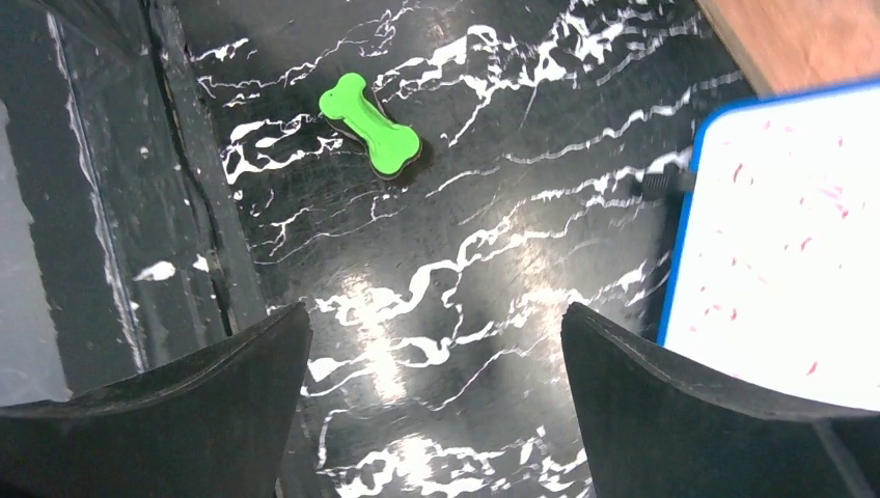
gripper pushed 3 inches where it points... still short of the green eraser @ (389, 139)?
yep
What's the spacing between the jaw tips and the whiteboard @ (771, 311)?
That's about 19 centimeters.
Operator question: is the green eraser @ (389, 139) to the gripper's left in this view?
yep
